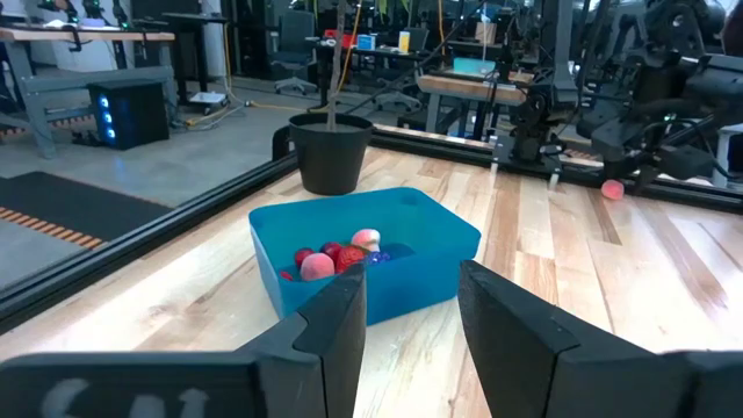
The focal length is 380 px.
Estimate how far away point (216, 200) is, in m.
0.47
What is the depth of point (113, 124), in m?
2.96
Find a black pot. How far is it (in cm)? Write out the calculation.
Pixel: (331, 151)
Edges: (297, 153), (363, 153)
Size in pixels = 363 - 297 = 66 px
Actual size ~ 9.5 cm
Depth = focal length * actual size / size in pixels = 380 * 9.5 / 66 = 54.7 cm
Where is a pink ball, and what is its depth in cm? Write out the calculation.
Pixel: (318, 266)
Edges: (300, 269), (333, 262)
Size in pixels = sqrt((333 - 300)**2 + (269 - 262)**2) = 34 px
Actual size ~ 3.1 cm
Depth = focal length * actual size / size in pixels = 380 * 3.1 / 34 = 34.6 cm
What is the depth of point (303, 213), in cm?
37.1
